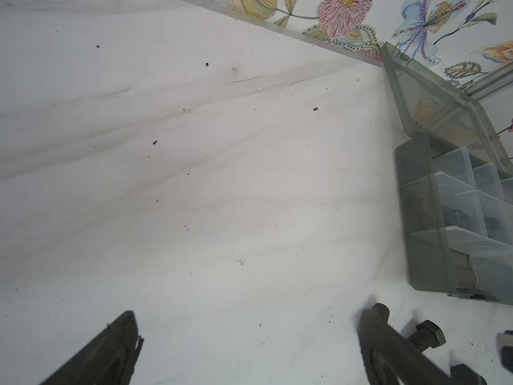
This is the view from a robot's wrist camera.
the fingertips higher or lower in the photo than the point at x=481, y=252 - Lower
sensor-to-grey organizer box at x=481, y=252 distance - 31.3 centimeters
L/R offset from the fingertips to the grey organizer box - Right: 32.3 centimeters
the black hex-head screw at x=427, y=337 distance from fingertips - 25.8 centimeters
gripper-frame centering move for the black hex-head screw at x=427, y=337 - Right: 19.2 centimeters / down: 14.8 centimeters
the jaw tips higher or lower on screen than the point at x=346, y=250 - Lower
